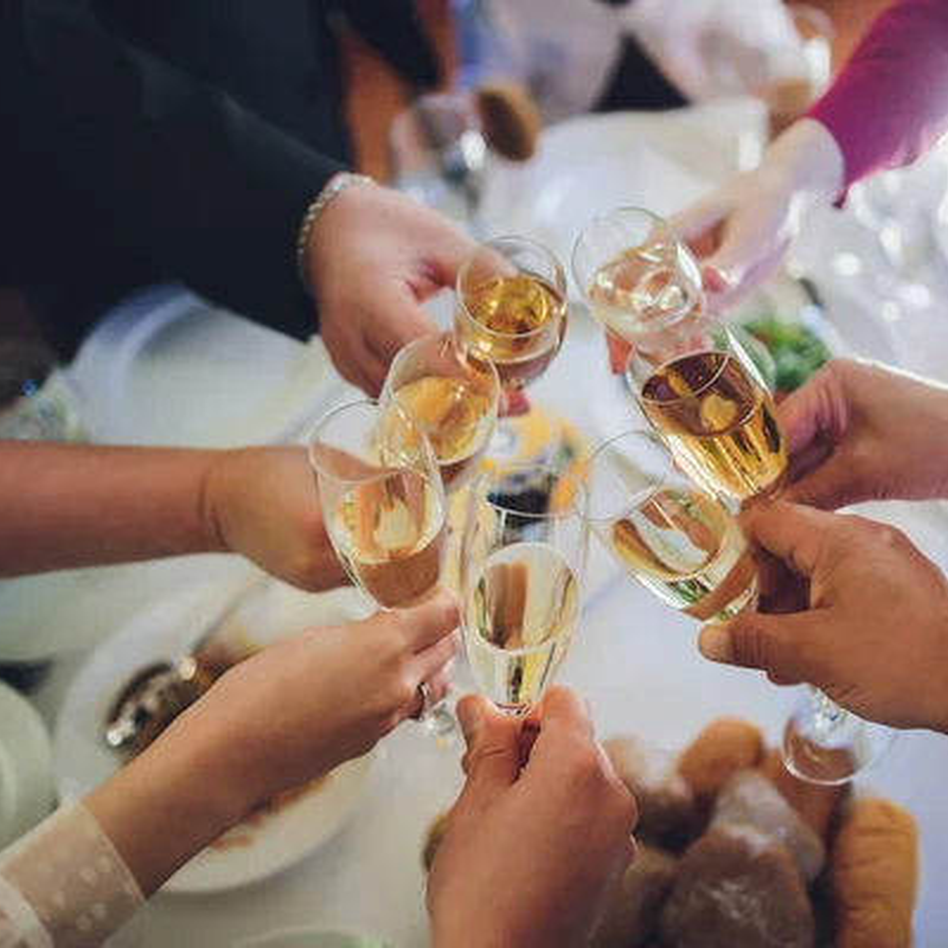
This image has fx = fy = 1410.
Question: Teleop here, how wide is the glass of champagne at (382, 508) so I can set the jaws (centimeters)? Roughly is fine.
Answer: That'd be about 6 cm.

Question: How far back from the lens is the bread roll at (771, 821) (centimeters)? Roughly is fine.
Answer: Somewhere near 70 cm.

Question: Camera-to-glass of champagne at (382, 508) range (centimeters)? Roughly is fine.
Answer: That's 71 cm.

